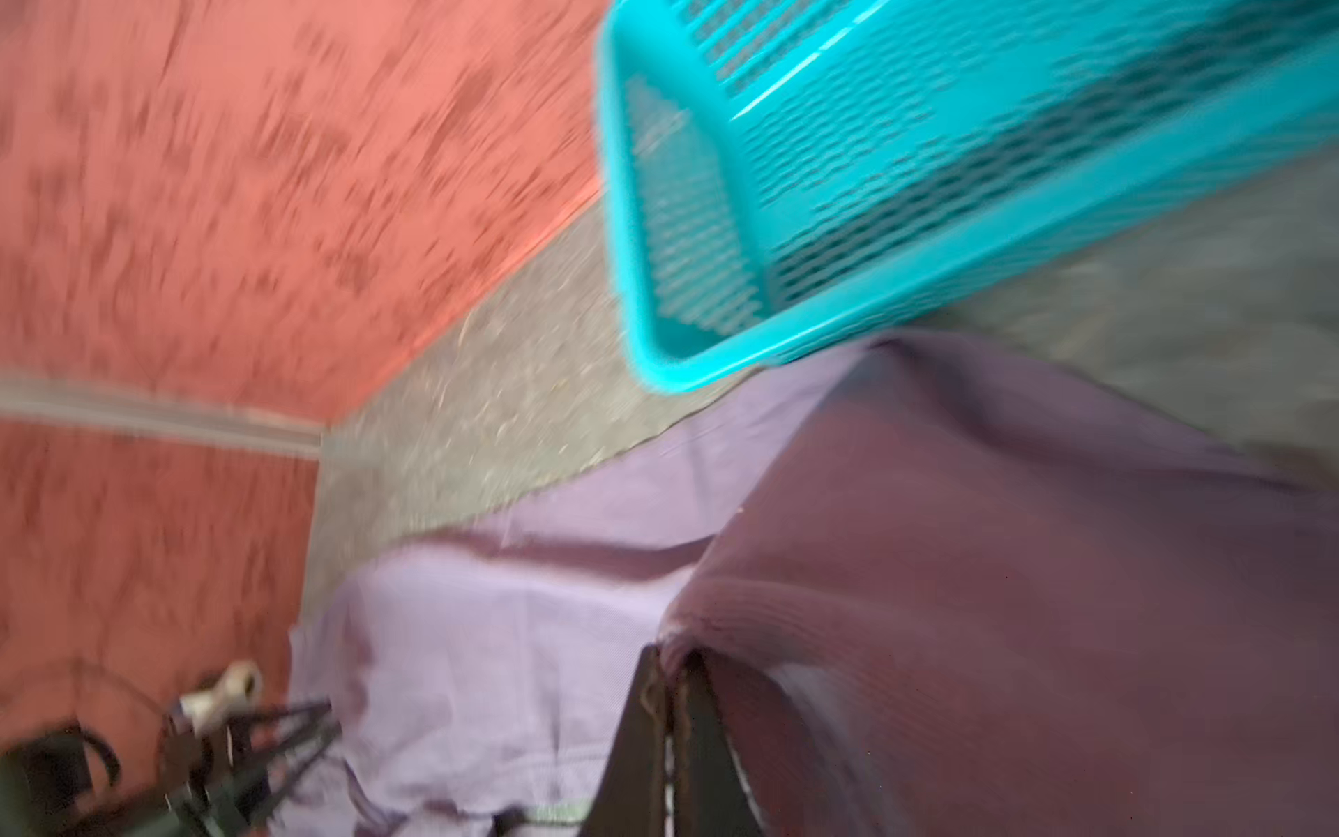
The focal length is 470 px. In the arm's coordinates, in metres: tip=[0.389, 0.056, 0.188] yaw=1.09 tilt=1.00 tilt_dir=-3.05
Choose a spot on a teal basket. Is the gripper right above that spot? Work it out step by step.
Teal basket: pixel (858, 158)
Spot straight below the gripper: (894, 618)
Error right in the image ≈ 0.017 m (measured in the arm's xy plane; from this camera angle, the point appears left of the landing spot)
Error up in the image ≈ 0.237 m
Image right, in the arm's axes = (cos(yaw), sin(yaw)) = (cos(1.09), sin(1.09)) = (0.462, 0.887)
Image up, in the arm's axes = (-sin(yaw), cos(yaw)) = (-0.887, 0.462)
Move = error right × image right + error up × image up = 0.017 × (0.462, 0.887) + 0.237 × (-0.887, 0.462) = (-0.202, 0.125) m
Goal = tip + move = (0.389, 0.056) + (-0.202, 0.125) = (0.187, 0.181) m
Distance to move = √((-0.202)² + 0.125²) = 0.238 m
Lined up (within 0.02 m)? 0.238 ≥ 0.02, so no
